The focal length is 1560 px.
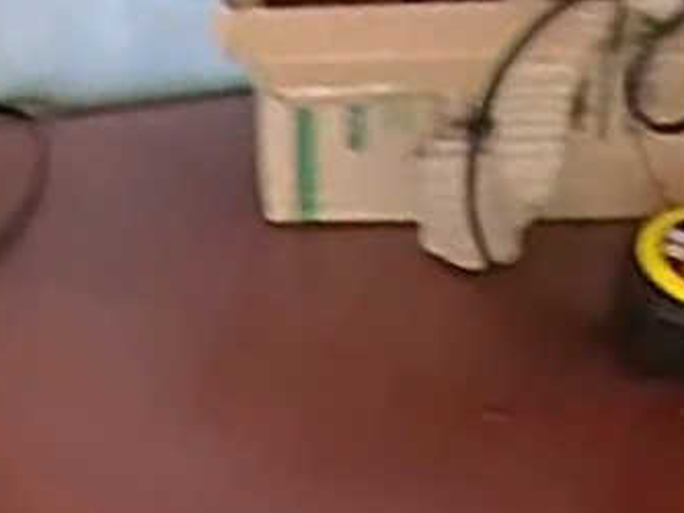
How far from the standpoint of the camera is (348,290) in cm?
72.6

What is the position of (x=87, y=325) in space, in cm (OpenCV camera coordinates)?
(-11.2, 3.0, 69.0)

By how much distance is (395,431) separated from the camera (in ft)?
2.122

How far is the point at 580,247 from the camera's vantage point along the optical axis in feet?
2.450

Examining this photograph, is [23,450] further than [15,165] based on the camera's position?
No

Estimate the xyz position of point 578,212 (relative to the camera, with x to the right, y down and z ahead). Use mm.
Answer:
(116, -22, 767)

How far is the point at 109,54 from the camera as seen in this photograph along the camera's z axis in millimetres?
899

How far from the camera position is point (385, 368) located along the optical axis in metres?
0.673

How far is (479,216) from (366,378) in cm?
11.6

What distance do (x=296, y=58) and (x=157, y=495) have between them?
8.14 inches

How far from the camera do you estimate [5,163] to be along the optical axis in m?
0.831

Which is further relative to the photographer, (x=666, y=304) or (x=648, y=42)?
(x=648, y=42)

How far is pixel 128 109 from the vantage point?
923 millimetres

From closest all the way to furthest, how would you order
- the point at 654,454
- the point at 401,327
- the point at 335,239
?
the point at 654,454, the point at 401,327, the point at 335,239

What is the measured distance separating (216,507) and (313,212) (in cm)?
21.7

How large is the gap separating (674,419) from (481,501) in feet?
0.293

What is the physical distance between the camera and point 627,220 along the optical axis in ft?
2.543

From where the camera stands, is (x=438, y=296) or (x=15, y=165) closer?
(x=438, y=296)

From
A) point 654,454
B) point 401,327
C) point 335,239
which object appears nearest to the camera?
point 654,454

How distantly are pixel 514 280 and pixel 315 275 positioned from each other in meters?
0.095

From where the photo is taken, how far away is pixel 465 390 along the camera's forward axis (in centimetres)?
66.0

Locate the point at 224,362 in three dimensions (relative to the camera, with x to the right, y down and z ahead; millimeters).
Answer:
(-50, 46, 675)

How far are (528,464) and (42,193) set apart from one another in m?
0.302
